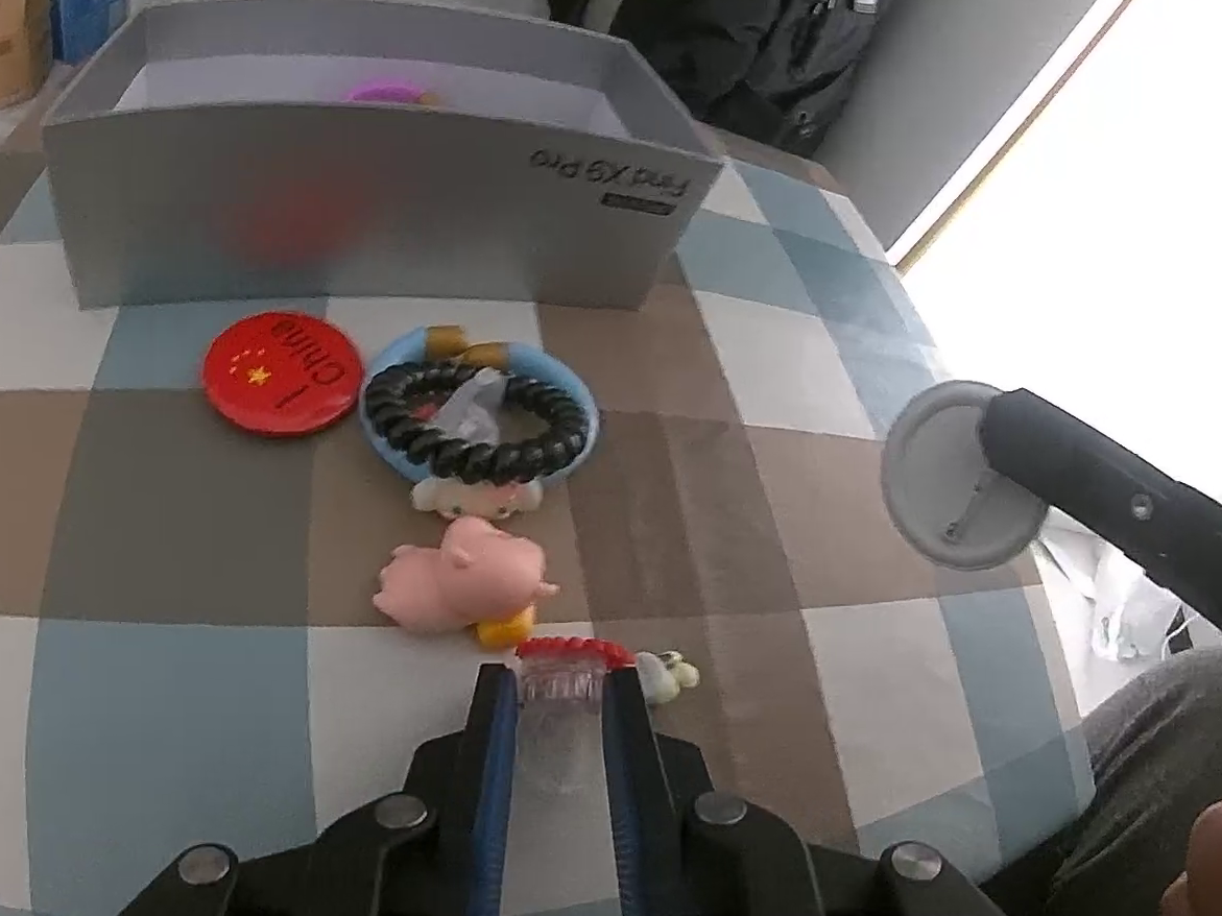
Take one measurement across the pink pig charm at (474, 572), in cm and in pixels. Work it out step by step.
True size: about 3.3 cm
Edge pixels: (386, 615), (535, 543)
Size in pixels = sqrt((535 - 386)^2 + (615 - 543)^2) = 165 px
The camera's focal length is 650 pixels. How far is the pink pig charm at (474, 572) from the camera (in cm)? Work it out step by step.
Depth = focal length * true size / size in pixels = 650 * 3.3 / 165 = 13.0 cm
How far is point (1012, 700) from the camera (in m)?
0.178
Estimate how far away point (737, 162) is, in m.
0.292
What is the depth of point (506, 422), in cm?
16.3
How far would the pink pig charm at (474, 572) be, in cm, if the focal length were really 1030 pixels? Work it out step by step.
Depth = focal length * true size / size in pixels = 1030 * 3.3 / 165 = 20.6 cm
